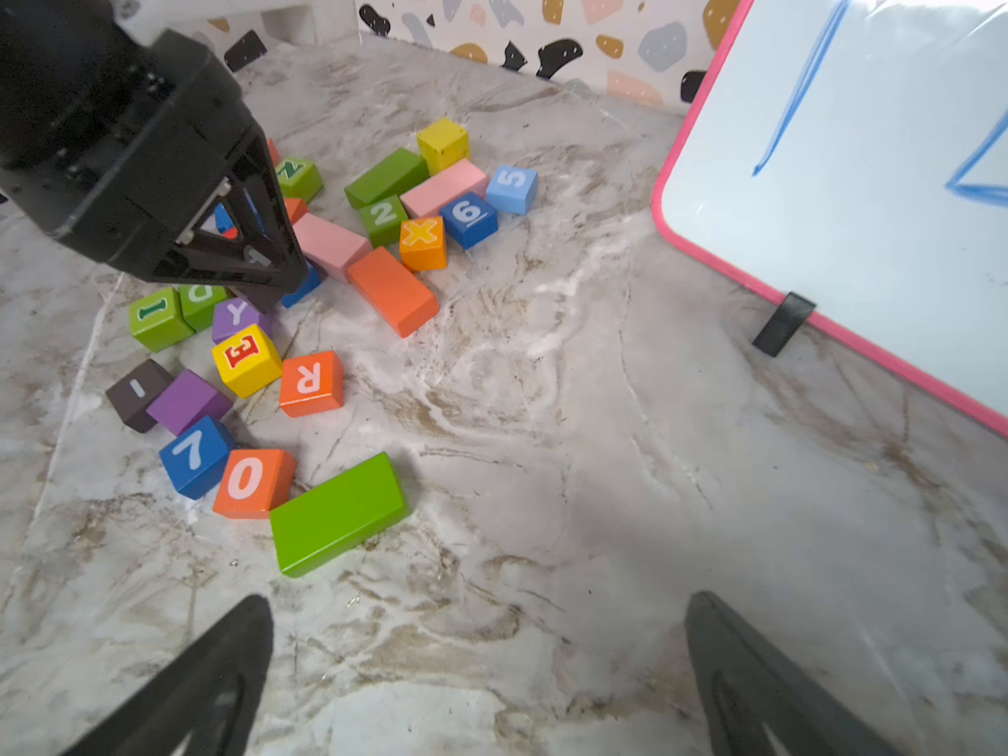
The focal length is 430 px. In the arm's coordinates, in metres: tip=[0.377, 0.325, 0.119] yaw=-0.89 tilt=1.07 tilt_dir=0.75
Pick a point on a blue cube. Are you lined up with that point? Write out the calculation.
Blue cube: pixel (192, 457)
Where the gripper would land if lowered vertically: (511, 652)
Gap right in the image ≈ -0.161 m
Gap up in the image ≈ 0.079 m
Image right, in the arm's axes = (cos(yaw), sin(yaw)) = (cos(-0.89), sin(-0.89)) = (0.629, -0.777)
Image up, in the arm's axes = (-sin(yaw), cos(yaw)) = (0.777, 0.629)
Move = gap right · image right + gap up · image up = -0.161 · (0.629, -0.777) + 0.079 · (0.777, 0.629) = (-0.040, 0.175) m
Target = tip + move = (0.377, 0.325) + (-0.040, 0.175) = (0.337, 0.500) m
Distance to move = √((-0.040)² + 0.175²) = 0.180 m
Lined up (within 0.02 m)? 0.180 ≥ 0.02, so no
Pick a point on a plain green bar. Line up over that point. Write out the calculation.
Plain green bar: pixel (323, 523)
Where the gripper would land if lowered vertically: (511, 652)
Gap right in the image ≈ -0.085 m
Gap up in the image ≈ 0.047 m
Image right, in the arm's axes = (cos(yaw), sin(yaw)) = (cos(-0.89), sin(-0.89)) = (0.629, -0.777)
Image up, in the arm's axes = (-sin(yaw), cos(yaw)) = (0.777, 0.629)
Move = gap right · image right + gap up · image up = -0.085 · (0.629, -0.777) + 0.047 · (0.777, 0.629) = (-0.017, 0.096) m
Target = tip + move = (0.377, 0.325) + (-0.017, 0.096) = (0.360, 0.421) m
Distance to move = √((-0.017)² + 0.096²) = 0.097 m
Lined up to begin with (within 0.02 m)? 0.097 ≥ 0.02, so no
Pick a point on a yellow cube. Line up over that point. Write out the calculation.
Yellow cube: pixel (247, 354)
Where the gripper would land if lowered vertically: (511, 652)
Gap right in the image ≈ -0.146 m
Gap up in the image ≈ 0.135 m
Image right, in the arm's axes = (cos(yaw), sin(yaw)) = (cos(-0.89), sin(-0.89)) = (0.629, -0.777)
Image up, in the arm's axes = (-sin(yaw), cos(yaw)) = (0.777, 0.629)
Move = gap right · image right + gap up · image up = -0.146 · (0.629, -0.777) + 0.135 · (0.777, 0.629) = (0.013, 0.198) m
Target = tip + move = (0.377, 0.325) + (0.013, 0.198) = (0.390, 0.523) m
Distance to move = √(0.013² + 0.198²) = 0.198 m
Lined up to begin with (within 0.02 m)? 0.198 ≥ 0.02, so no
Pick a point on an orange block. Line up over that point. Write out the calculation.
Orange block: pixel (310, 388)
Where the gripper would land if lowered vertically: (511, 652)
Gap right in the image ≈ -0.106 m
Gap up in the image ≈ 0.114 m
Image right, in the arm's axes = (cos(yaw), sin(yaw)) = (cos(-0.89), sin(-0.89)) = (0.629, -0.777)
Image up, in the arm's axes = (-sin(yaw), cos(yaw)) = (0.777, 0.629)
Move = gap right · image right + gap up · image up = -0.106 · (0.629, -0.777) + 0.114 · (0.777, 0.629) = (0.022, 0.154) m
Target = tip + move = (0.377, 0.325) + (0.022, 0.154) = (0.399, 0.479) m
Distance to move = √(0.022² + 0.154²) = 0.156 m
Lined up to begin with (within 0.02 m)? 0.156 ≥ 0.02, so no
